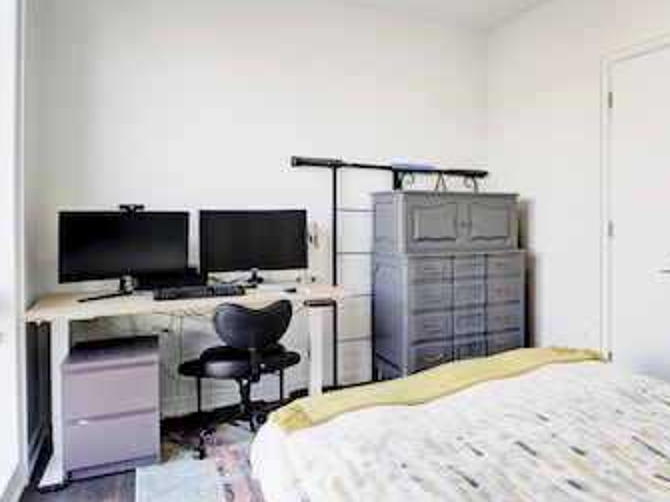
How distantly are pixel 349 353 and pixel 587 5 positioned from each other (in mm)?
2965

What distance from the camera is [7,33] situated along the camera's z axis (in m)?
2.42

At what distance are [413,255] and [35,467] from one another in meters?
2.24

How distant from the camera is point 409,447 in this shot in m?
1.51

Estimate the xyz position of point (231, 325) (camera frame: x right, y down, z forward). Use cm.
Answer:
(-49, 35, 275)

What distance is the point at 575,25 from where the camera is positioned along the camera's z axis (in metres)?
3.22

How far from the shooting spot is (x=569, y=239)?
3.43 meters

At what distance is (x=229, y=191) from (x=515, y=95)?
2.30 metres

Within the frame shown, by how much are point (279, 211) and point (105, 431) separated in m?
1.49

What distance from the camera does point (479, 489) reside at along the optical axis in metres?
1.28

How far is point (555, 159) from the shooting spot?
3.50 meters

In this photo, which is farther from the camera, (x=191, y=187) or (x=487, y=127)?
(x=487, y=127)

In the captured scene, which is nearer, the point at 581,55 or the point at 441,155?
the point at 581,55

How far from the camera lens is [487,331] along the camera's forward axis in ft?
11.7

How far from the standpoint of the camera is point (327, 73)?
3.70 m

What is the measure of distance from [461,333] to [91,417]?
2.14 meters

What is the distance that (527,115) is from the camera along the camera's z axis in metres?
3.74

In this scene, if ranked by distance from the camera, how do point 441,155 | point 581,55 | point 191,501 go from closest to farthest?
point 191,501, point 581,55, point 441,155

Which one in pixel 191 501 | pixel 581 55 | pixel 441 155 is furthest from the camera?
pixel 441 155

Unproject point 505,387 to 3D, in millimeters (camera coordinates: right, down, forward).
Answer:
(648, 501, 1921)

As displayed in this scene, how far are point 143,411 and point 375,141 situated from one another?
7.55ft

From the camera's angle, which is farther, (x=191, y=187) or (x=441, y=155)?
(x=441, y=155)

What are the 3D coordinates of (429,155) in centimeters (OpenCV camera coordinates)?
(78, -79, 405)
